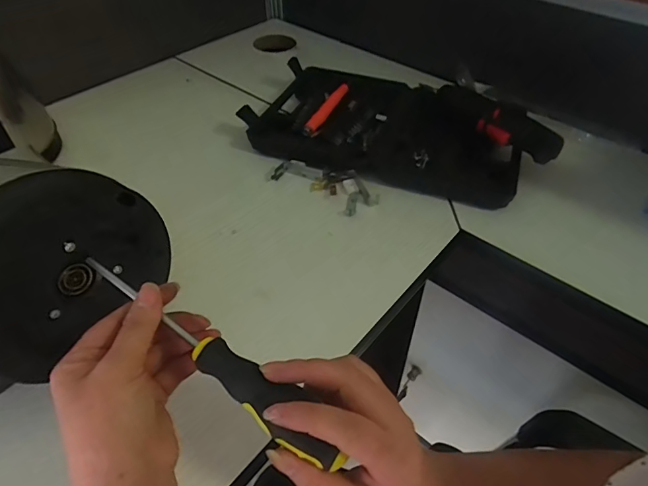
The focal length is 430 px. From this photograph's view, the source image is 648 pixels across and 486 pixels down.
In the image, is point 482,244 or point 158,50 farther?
point 158,50

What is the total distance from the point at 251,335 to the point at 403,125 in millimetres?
354

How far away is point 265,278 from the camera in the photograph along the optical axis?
42.9 centimetres

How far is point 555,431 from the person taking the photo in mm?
473

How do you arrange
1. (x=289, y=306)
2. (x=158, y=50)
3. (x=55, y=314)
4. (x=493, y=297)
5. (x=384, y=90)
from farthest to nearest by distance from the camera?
(x=158, y=50) → (x=384, y=90) → (x=493, y=297) → (x=289, y=306) → (x=55, y=314)

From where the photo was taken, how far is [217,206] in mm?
489

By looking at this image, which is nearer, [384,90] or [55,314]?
[55,314]

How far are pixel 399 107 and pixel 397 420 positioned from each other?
484mm

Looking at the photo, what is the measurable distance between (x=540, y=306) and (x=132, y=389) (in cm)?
41.9

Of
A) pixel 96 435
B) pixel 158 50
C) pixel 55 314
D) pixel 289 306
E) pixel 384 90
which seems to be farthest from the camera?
pixel 158 50

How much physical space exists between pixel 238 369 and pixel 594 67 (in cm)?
55.7

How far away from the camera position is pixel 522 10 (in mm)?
600

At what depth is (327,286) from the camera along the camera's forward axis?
42.2 centimetres

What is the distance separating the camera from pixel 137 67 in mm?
751

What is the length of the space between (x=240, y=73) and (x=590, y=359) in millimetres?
686

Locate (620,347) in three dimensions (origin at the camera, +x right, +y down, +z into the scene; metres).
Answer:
(0.306, 0.107, 0.426)

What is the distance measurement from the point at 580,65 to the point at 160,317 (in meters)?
0.59

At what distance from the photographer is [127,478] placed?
0.22 m

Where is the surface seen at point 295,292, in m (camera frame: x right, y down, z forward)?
(-0.027, 0.049, 0.418)

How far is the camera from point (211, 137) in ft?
1.98

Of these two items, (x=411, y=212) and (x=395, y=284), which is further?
(x=411, y=212)

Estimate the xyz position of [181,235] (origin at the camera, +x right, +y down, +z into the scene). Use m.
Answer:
(-0.149, -0.008, 0.456)

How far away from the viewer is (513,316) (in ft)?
1.75
